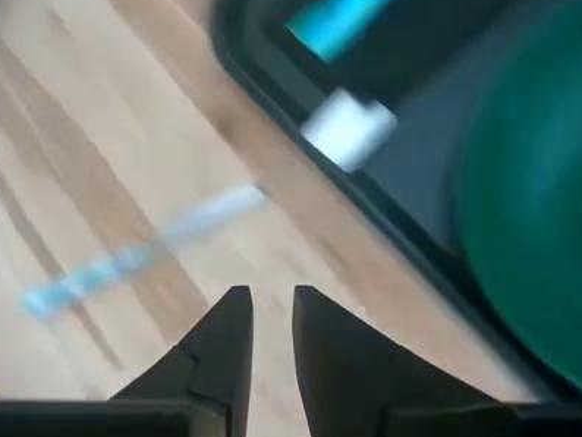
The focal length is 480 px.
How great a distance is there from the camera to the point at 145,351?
35.7 cm

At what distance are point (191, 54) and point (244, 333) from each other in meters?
0.34

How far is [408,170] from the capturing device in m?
0.33

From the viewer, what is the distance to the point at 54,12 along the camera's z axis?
403 mm

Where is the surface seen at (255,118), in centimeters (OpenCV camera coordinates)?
(-2.7, -7.5, 35.8)

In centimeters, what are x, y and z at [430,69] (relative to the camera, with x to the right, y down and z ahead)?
(9.2, -10.0, 33.5)

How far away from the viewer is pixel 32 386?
0.37 metres

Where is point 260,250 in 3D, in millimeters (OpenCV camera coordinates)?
(-23, 23, 347)

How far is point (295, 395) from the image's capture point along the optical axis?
1.092 feet

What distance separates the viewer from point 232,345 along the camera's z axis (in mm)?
74

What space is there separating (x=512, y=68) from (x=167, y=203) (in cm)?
24.5

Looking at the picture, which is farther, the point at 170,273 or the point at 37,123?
the point at 37,123

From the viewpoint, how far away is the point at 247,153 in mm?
356

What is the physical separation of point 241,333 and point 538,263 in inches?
10.47

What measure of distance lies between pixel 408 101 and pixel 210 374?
0.994 feet

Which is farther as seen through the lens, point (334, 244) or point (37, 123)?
point (37, 123)

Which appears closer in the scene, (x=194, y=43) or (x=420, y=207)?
(x=420, y=207)

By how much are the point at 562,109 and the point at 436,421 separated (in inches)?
12.03

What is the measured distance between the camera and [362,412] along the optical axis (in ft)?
0.22

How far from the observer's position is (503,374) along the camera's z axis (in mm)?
310

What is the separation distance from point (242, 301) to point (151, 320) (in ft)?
0.95
